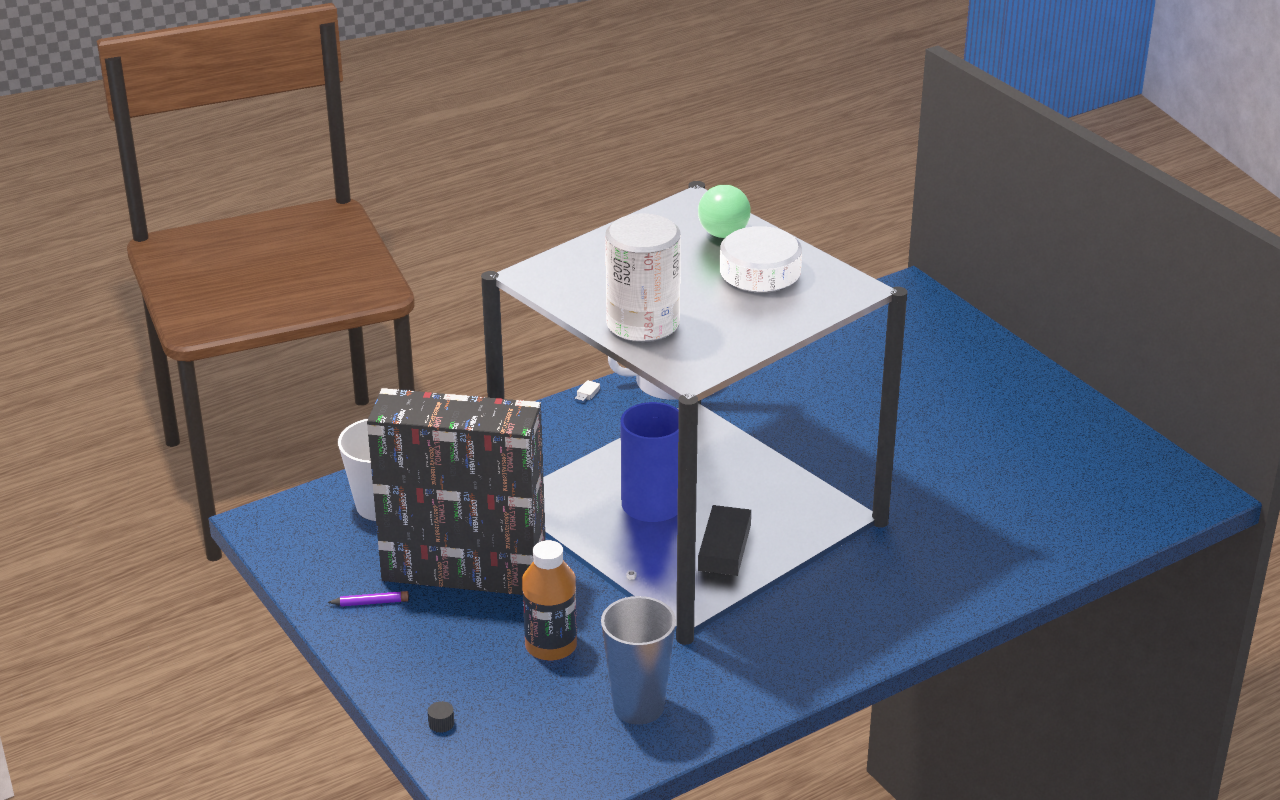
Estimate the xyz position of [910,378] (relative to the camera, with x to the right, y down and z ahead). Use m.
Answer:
(0.333, -0.026, 2.589)

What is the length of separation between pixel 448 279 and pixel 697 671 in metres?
2.557

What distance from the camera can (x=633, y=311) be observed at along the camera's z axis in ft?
6.813

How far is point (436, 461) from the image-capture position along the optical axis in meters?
2.163

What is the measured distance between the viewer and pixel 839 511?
235.4 centimetres

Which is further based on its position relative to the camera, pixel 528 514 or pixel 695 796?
pixel 695 796

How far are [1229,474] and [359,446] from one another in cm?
99.3

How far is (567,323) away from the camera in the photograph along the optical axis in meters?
2.129

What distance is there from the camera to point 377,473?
218.4cm

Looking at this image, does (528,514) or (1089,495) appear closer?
(528,514)

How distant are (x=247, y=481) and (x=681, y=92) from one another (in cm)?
185.9

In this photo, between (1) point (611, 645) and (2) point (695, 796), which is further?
(2) point (695, 796)

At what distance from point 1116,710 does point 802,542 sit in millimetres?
663

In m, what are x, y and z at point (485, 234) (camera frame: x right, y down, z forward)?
(-0.350, -0.375, 4.762)

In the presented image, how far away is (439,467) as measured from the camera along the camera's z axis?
2167 mm

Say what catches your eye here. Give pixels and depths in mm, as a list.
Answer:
- pen [371, 599]: 2230 mm
- cup [638, 656]: 2021 mm

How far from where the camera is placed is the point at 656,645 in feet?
6.618

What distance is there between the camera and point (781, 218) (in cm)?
482.0
